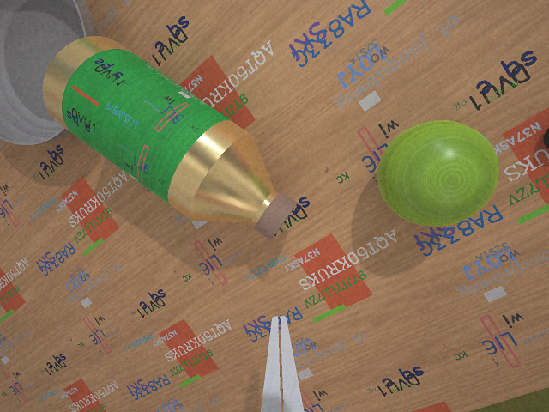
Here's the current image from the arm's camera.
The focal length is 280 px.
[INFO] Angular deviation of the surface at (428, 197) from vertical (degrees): 66
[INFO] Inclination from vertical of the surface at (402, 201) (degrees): 39
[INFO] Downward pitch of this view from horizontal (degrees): 73
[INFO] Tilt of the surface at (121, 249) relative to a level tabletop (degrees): 0
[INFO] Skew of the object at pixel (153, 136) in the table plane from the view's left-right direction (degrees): 33
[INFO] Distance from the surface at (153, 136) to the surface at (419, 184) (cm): 14.1
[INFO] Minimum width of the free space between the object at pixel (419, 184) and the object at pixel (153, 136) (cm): 5.0
